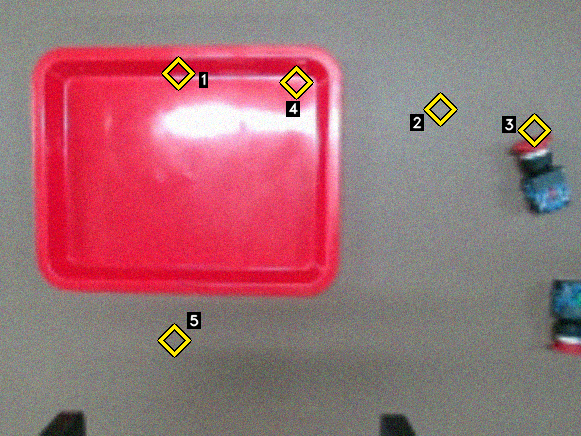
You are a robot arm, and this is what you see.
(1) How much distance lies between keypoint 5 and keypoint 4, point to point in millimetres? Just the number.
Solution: 322
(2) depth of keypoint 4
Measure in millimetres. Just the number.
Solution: 550
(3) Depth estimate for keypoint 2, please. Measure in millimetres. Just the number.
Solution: 553
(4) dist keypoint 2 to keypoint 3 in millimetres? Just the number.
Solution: 104
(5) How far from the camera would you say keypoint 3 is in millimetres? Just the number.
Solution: 555
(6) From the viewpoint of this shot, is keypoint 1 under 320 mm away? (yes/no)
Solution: no
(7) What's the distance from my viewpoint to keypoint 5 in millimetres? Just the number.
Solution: 567
